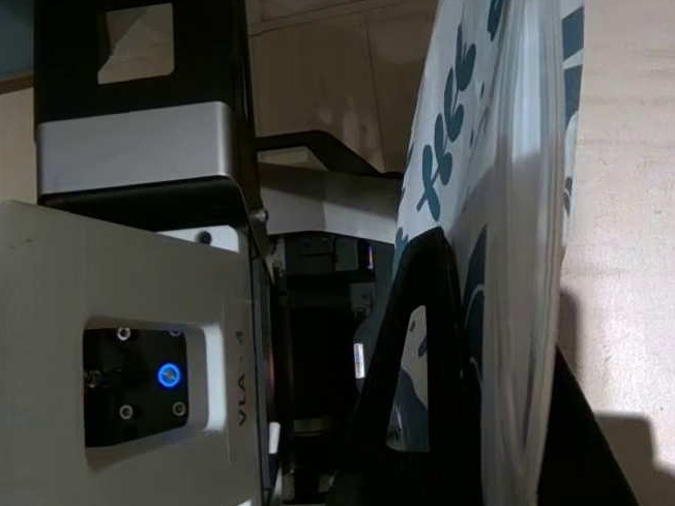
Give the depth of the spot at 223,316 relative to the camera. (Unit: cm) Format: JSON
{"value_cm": 41.5}
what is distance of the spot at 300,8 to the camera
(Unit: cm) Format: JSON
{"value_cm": 118.1}
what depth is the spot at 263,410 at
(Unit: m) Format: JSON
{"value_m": 0.455}
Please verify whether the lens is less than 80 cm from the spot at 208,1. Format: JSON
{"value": true}
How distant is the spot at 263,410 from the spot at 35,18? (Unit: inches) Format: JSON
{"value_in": 13.0}
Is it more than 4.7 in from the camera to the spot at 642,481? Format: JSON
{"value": true}
